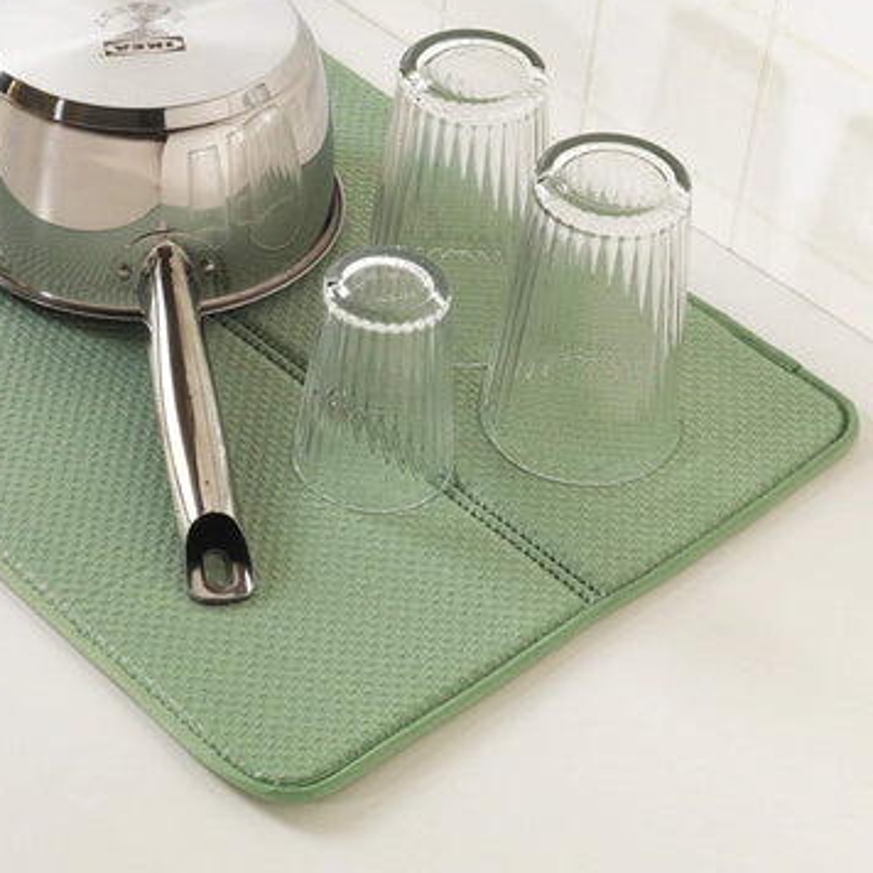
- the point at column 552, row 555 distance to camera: 1.55m
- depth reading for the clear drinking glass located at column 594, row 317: 1.57m
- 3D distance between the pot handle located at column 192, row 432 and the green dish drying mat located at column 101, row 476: 0.06m
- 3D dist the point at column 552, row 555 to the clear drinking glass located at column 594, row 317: 0.11m
